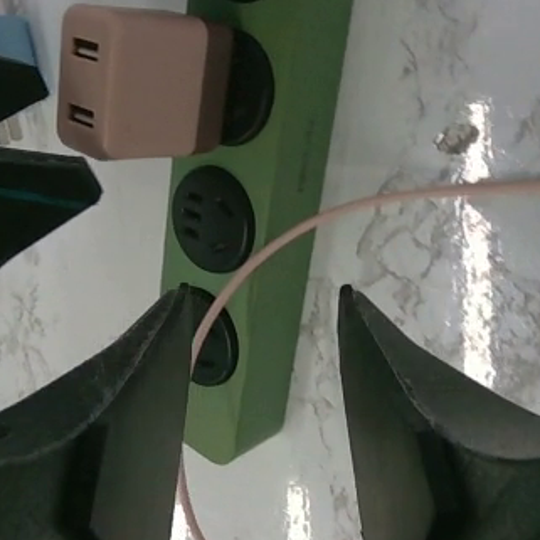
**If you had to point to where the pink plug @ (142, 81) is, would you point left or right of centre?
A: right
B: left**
B

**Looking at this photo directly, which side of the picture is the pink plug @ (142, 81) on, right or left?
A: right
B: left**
B

